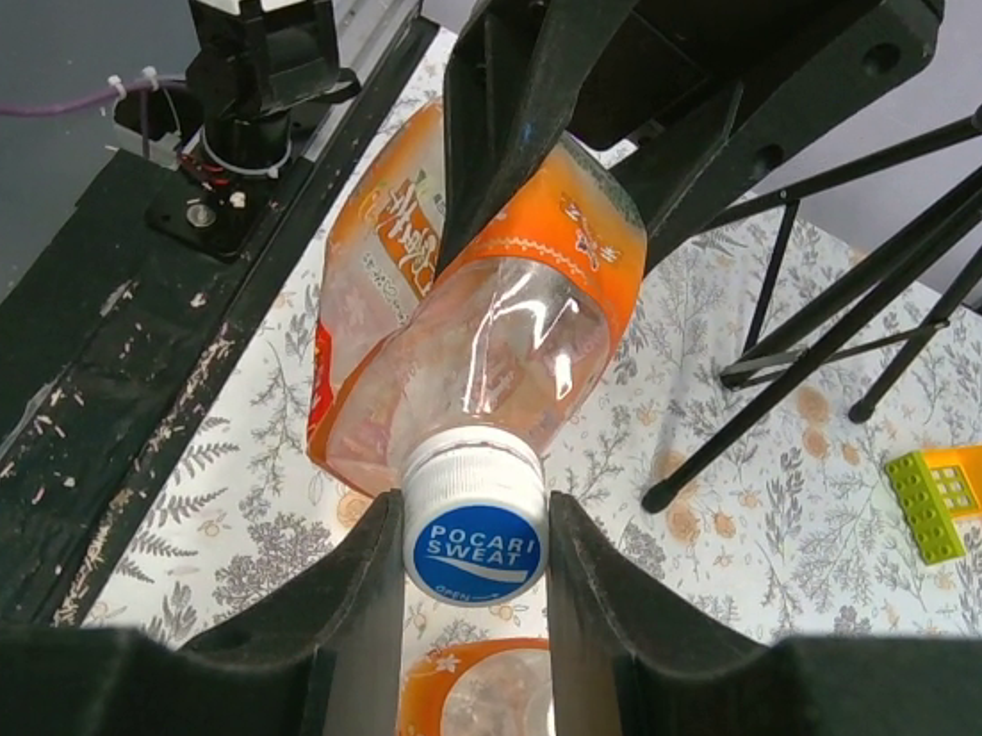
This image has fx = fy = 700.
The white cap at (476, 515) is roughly 0.027 m across.
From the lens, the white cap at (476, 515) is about 0.130 m away.
